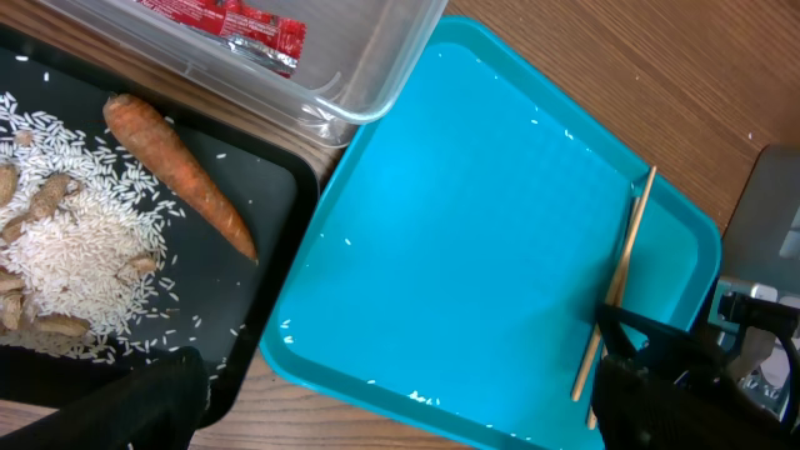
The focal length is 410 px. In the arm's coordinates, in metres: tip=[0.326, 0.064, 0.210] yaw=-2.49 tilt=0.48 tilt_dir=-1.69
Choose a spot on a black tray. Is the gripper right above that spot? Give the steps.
Black tray: at (263, 174)
Where the gripper would land: (302, 240)
Error right in the image ≈ -0.025 m
Error up in the image ≈ 0.047 m
Image right, in the arm's axes = (cos(yaw), sin(yaw)) = (cos(-2.49), sin(-2.49)) = (-0.795, -0.606)
Image up, in the arm's axes = (-sin(yaw), cos(yaw)) = (0.606, -0.795)
Move = error right * image right + error up * image up = -0.025 * (-0.795, -0.606) + 0.047 * (0.606, -0.795) = (0.048, -0.022) m
Goal = tip + move = (0.326, 0.064) + (0.048, -0.022) = (0.374, 0.042) m
Length of the move = sqrt(0.048^2 + (-0.022)^2) = 0.053 m
Lined up (within 0.02 m)? 0.053 >= 0.02, so no
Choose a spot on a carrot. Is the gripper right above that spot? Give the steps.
Carrot: at (140, 129)
Where the gripper would land: (302, 240)
Error right in the image ≈ -0.092 m
Error up in the image ≈ 0.072 m
Image right, in the arm's axes = (cos(yaw), sin(yaw)) = (cos(-2.49), sin(-2.49)) = (-0.795, -0.606)
Image up, in the arm's axes = (-sin(yaw), cos(yaw)) = (0.606, -0.795)
Move = error right * image right + error up * image up = -0.092 * (-0.795, -0.606) + 0.072 * (0.606, -0.795) = (0.117, -0.001) m
Goal = tip + move = (0.326, 0.064) + (0.117, -0.001) = (0.443, 0.063) m
Length of the move = sqrt(0.117^2 + (-0.001)^2) = 0.117 m
Lined up (within 0.02 m)? 0.117 >= 0.02, so no
